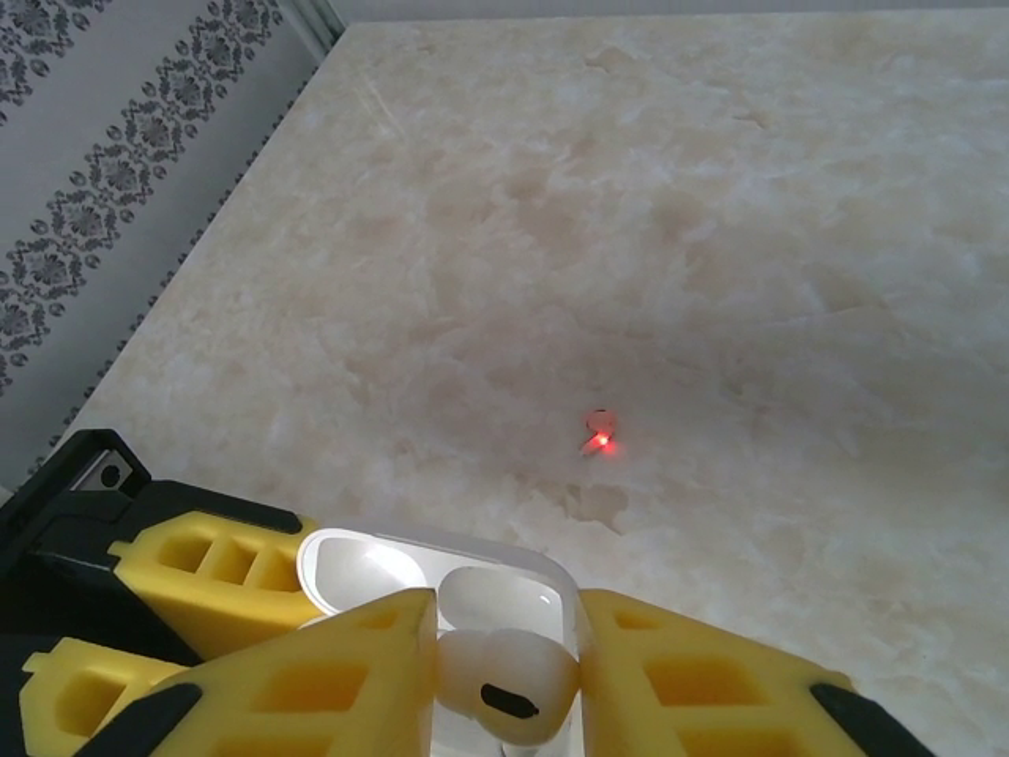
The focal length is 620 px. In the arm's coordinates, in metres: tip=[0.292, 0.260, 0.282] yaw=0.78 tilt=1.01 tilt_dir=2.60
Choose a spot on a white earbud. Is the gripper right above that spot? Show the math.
White earbud: at (510, 678)
Spot straight below the gripper: (509, 619)
Gap right in the picture ≈ 0.001 m
Gap up in the picture ≈ -0.008 m
Picture right, in the arm's axes = (cos(yaw), sin(yaw)) = (cos(0.78), sin(0.78)) = (0.711, 0.703)
Picture up, in the arm's axes = (-sin(yaw), cos(yaw)) = (-0.703, 0.711)
Move = gap right * picture right + gap up * picture up = 0.001 * (0.711, 0.703) + (-0.008) * (-0.703, 0.711) = (0.006, -0.005) m
Target = tip + move = (0.292, 0.260) + (0.006, -0.005) = (0.298, 0.255) m
Distance to move = sqrt(0.006^2 + (-0.005)^2) = 0.008 m
Lined up (within 0.02 m)? 0.008 < 0.02, so yes
